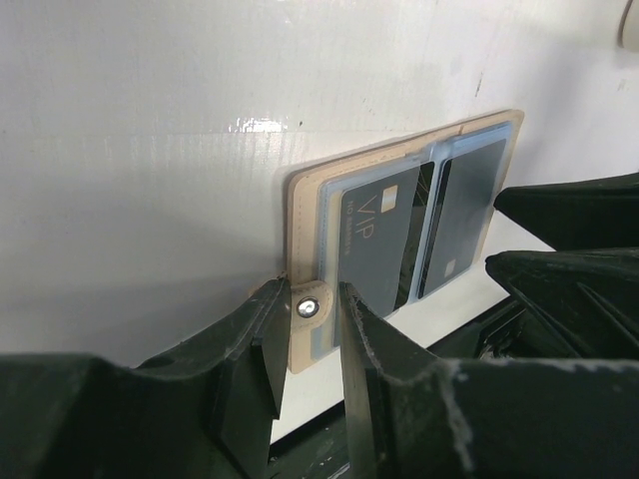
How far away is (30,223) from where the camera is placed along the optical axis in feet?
0.29

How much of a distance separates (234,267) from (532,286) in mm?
132

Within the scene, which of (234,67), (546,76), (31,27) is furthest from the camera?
(546,76)

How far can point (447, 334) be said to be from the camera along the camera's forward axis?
326 millimetres

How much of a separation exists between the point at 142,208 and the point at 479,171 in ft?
0.55

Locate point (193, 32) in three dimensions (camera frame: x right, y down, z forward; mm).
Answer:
(-32, -51, 94)

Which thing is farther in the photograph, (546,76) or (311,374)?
(546,76)

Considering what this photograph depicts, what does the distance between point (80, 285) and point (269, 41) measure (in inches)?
3.32

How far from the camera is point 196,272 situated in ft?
0.42

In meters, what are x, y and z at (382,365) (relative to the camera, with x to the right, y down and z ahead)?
(0.011, 0.022, 0.071)

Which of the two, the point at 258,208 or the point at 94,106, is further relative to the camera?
the point at 258,208

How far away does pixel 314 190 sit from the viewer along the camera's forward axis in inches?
5.38

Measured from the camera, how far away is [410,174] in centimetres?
16.6

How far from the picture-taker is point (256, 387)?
0.296 feet

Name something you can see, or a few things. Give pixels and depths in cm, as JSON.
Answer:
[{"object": "snap stud", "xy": [307, 309], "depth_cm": 16.0}]

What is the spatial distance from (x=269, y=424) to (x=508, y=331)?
37.8 cm

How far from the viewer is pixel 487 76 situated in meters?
0.19

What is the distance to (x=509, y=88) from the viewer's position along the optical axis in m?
0.20
